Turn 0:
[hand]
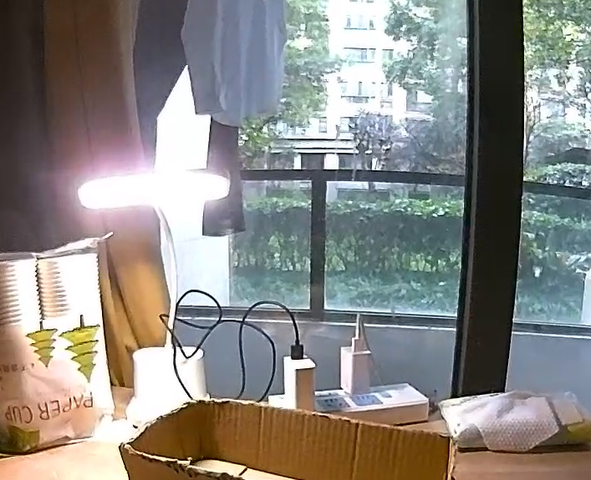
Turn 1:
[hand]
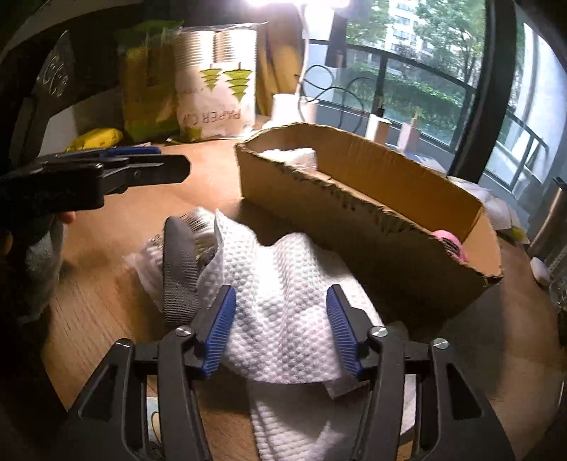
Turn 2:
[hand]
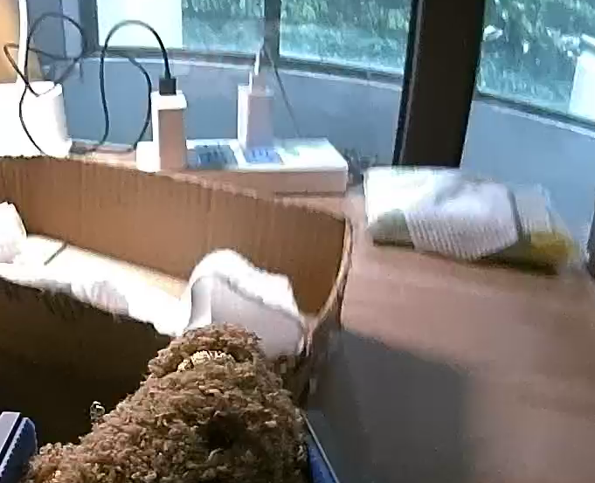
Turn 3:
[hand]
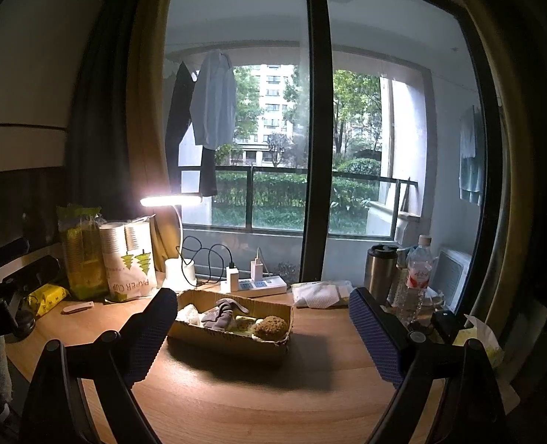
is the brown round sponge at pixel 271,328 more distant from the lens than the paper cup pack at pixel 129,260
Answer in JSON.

{"result": false}

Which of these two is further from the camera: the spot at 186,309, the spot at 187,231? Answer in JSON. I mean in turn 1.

{"result": "spot at 187,231"}

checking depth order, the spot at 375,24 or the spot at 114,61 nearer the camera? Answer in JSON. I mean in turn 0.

{"result": "spot at 114,61"}

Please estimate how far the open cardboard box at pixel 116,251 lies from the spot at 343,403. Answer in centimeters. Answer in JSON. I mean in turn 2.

{"result_cm": 18.9}

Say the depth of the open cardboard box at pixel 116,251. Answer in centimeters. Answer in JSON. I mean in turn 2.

{"result_cm": 35.6}

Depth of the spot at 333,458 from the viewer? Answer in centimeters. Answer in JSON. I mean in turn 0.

{"result_cm": 43.4}

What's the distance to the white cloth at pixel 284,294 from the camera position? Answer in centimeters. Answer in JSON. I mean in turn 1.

{"result_cm": 11.9}

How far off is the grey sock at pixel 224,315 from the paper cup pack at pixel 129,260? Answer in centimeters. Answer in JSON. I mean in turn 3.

{"result_cm": 30.0}

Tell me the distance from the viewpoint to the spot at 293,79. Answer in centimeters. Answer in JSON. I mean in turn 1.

{"result_cm": 37.8}

